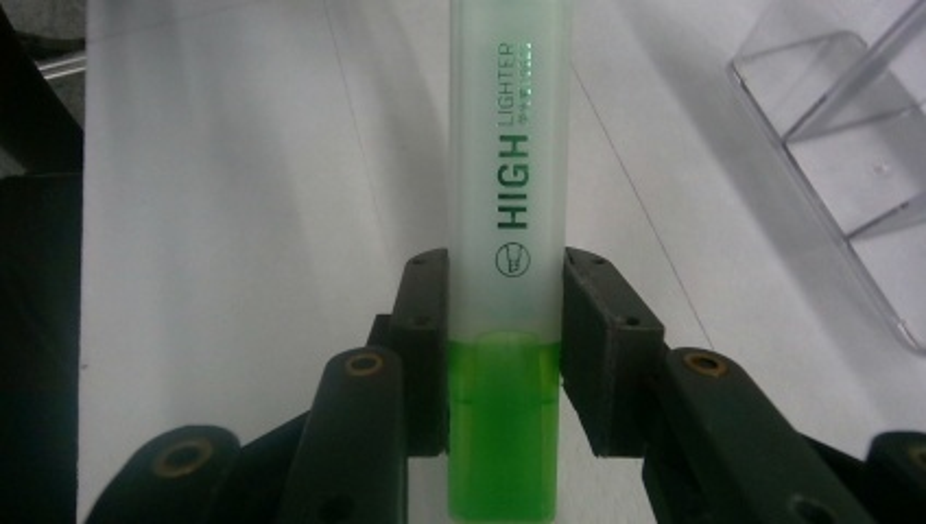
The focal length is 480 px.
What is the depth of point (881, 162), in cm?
16.9
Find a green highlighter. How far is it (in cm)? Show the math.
Position in the image: (509, 33)
Edge pixels: (451, 261), (562, 262)
Apparent size = √((562 − 451)² + (262 − 261)²) = 111 px
Physical size ≈ 2.0 cm
Distance = focal length × physical size ÷ apparent size = 480 × 2.0 ÷ 111 = 8.6 cm
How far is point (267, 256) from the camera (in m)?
0.170
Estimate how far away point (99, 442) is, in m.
0.148
